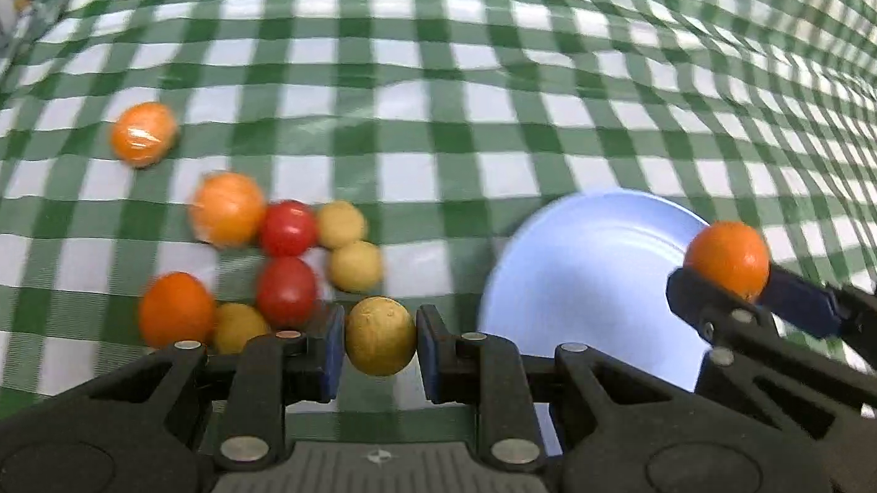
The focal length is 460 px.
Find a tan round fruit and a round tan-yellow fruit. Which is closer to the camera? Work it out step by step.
Tan round fruit: at (356, 266), depth: about 21.3 cm
Round tan-yellow fruit: at (380, 336), depth: about 13.2 cm
Compare the depths: 13.2 < 21.3
Answer: round tan-yellow fruit
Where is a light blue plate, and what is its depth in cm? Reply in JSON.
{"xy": [582, 272], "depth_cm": 23.0}
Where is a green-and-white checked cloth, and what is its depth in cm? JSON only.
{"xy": [449, 12], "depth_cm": 34.8}
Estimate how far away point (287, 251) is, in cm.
21.5
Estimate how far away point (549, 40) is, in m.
0.350
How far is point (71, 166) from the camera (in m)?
0.236
